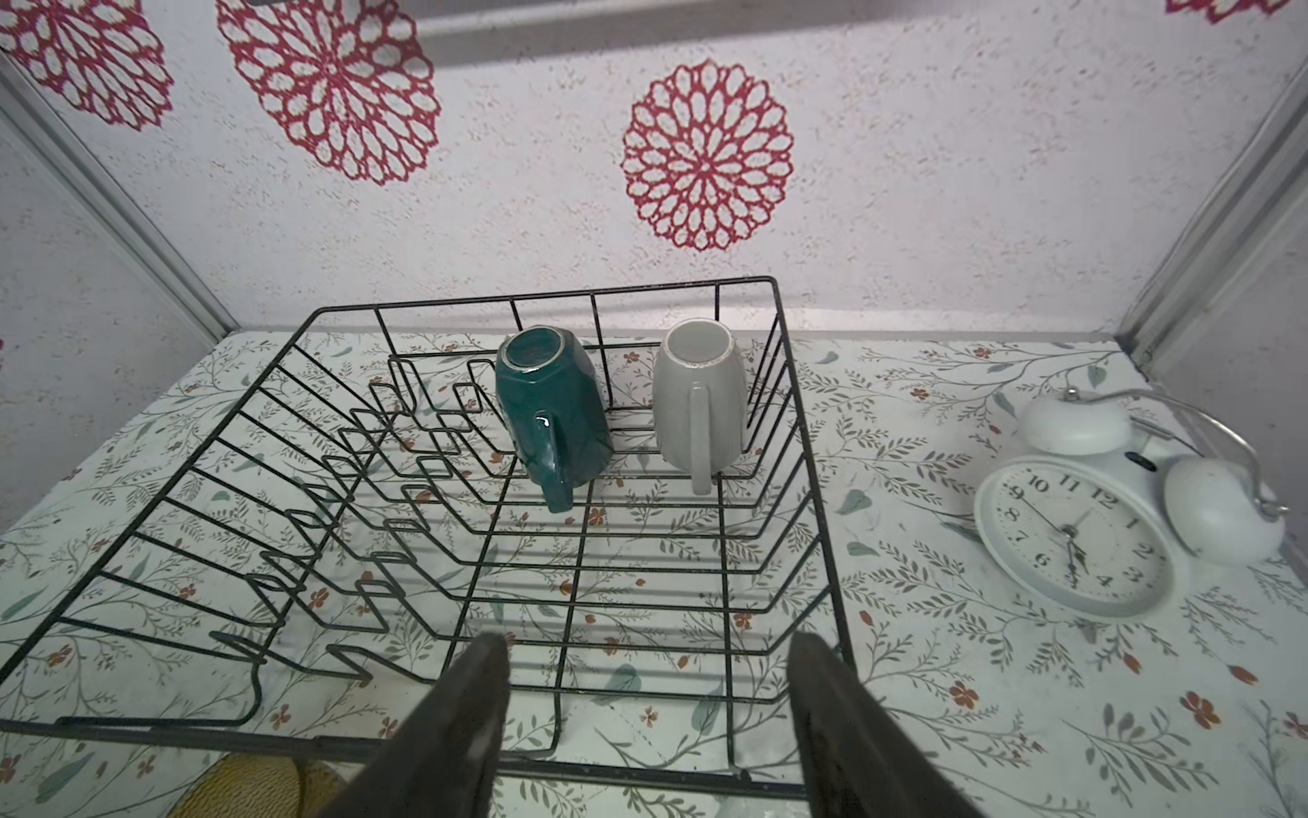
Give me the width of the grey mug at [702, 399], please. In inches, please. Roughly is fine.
Best guess: 3 in.

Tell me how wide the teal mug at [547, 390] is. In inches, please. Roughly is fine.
Maybe 3 in.

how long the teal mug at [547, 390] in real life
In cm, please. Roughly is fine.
I make the teal mug at [547, 390] about 13 cm.

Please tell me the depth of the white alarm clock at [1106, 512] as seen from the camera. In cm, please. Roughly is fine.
Depth: 26 cm.

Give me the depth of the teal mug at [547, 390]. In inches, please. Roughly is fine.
Estimated at 13 in.

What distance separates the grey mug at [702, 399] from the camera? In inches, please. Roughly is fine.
Depth: 13 in.

